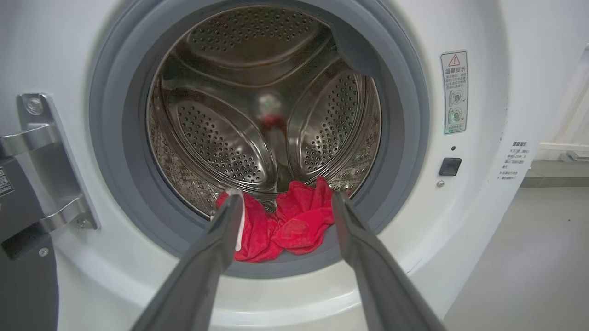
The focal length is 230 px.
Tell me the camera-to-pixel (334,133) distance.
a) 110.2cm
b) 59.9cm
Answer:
b)
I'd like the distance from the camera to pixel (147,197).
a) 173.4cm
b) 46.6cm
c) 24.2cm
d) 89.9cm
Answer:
c)
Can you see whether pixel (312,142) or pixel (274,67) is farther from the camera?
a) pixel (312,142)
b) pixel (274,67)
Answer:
a)
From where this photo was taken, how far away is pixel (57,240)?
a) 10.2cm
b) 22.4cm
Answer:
b)
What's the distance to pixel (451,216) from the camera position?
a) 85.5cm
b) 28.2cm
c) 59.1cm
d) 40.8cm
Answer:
b)
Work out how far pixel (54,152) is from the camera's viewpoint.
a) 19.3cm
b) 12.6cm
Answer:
a)
